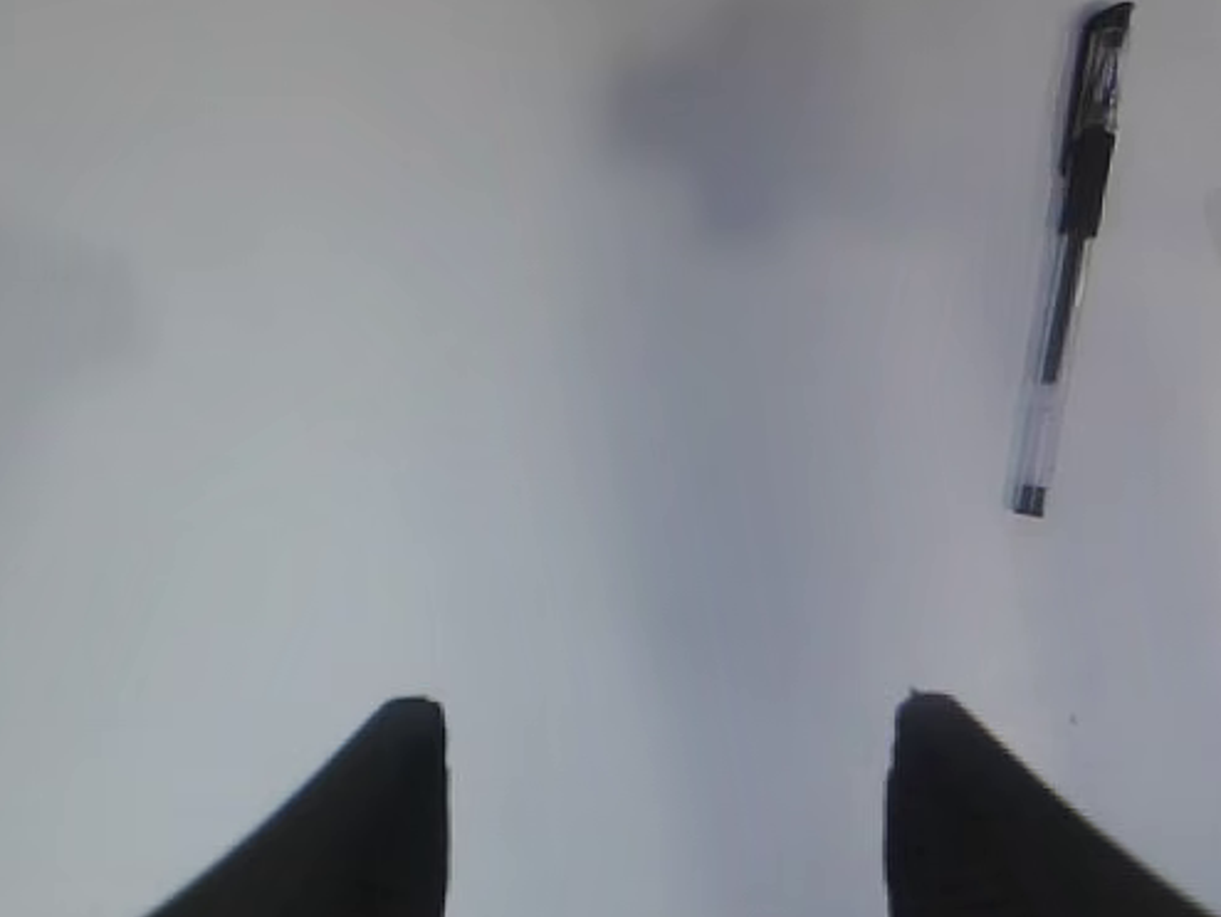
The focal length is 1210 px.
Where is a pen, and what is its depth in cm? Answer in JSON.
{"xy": [1096, 95], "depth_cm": 35.4}
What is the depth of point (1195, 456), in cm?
37.0
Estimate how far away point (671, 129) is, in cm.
34.3
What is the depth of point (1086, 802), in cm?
36.8
